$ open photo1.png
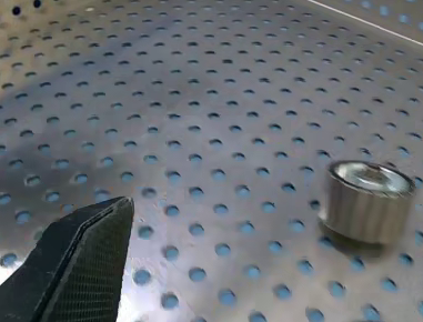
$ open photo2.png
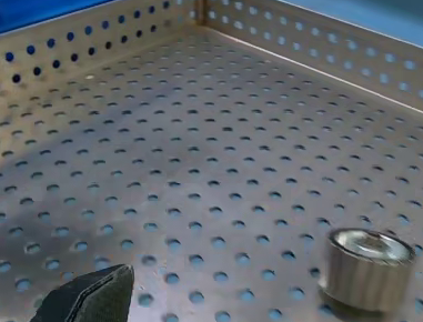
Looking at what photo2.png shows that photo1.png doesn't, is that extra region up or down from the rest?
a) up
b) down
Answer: a)
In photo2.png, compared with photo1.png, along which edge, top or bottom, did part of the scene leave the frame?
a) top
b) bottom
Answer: b)
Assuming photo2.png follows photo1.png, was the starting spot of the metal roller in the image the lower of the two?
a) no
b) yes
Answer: a)
